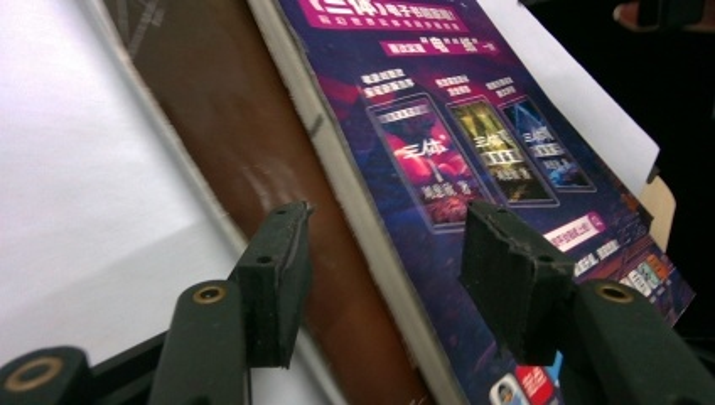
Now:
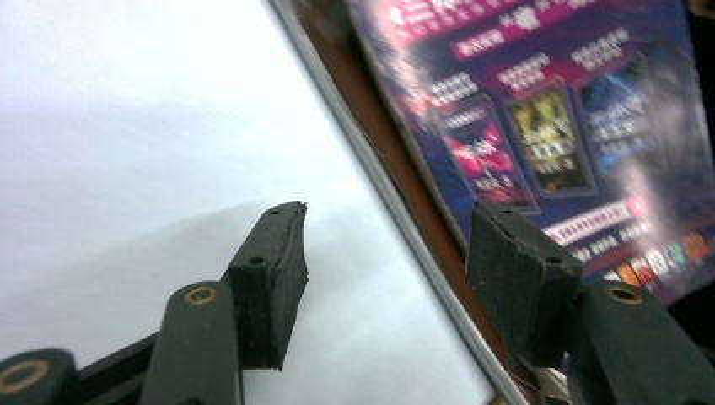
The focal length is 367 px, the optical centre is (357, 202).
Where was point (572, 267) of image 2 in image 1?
on the gripper
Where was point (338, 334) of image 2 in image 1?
out of view
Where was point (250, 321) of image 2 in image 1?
on the gripper
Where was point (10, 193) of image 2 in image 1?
out of view
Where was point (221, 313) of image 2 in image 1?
on the gripper
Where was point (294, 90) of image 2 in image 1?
[133, 173]
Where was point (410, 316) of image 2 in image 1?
out of view
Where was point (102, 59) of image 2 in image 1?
out of view
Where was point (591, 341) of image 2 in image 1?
on the gripper
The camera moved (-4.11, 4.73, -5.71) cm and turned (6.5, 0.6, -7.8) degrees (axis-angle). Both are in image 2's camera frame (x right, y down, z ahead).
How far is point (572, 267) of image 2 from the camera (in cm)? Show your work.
Same point in image 1: it moves with the camera, so can't triangulate
Depth by eye ≈ 6.8 cm
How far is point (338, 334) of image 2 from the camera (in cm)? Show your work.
Same point in image 1: out of view, so can't triangulate
Depth by eye ≈ 12.1 cm
